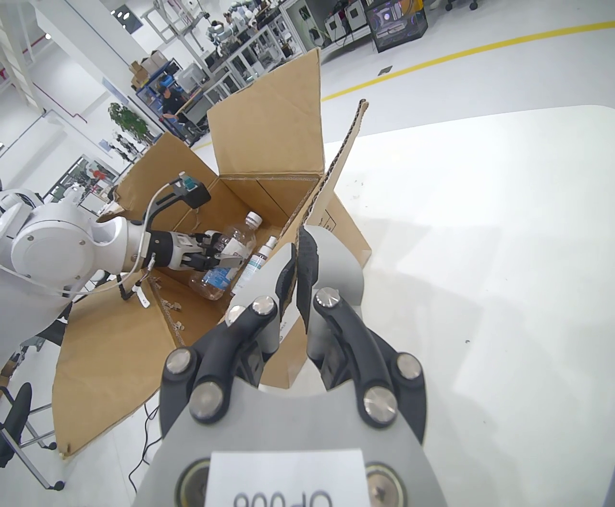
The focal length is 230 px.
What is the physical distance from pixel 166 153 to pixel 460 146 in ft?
1.66

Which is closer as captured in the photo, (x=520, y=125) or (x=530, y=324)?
(x=530, y=324)

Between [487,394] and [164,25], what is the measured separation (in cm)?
746.4

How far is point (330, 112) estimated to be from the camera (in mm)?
2158

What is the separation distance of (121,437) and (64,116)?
7412 millimetres

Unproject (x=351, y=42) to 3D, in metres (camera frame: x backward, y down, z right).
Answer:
(-2.921, -2.747, 0.756)

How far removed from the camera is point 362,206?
419mm

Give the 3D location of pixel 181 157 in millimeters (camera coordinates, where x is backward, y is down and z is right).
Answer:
(-417, -163, -209)

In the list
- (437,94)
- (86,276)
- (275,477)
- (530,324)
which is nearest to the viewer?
(275,477)

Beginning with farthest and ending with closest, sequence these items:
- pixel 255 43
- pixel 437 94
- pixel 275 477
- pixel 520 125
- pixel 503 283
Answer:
pixel 255 43 > pixel 437 94 > pixel 520 125 > pixel 503 283 > pixel 275 477

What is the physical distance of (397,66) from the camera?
76.27 inches

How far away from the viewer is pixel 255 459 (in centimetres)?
4.8

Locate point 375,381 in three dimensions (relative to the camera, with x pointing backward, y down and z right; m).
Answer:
(-0.061, 0.037, 0.022)

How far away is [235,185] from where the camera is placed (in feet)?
1.42

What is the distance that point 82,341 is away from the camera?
0.25 m

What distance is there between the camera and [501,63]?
4.126 ft

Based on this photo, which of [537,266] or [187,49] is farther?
[187,49]

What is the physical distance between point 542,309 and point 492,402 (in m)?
0.10

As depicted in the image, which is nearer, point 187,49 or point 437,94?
point 437,94

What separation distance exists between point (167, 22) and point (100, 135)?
319.1cm

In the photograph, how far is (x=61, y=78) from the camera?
4.89m

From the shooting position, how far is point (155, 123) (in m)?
5.26

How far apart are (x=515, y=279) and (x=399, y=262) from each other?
5.04 inches
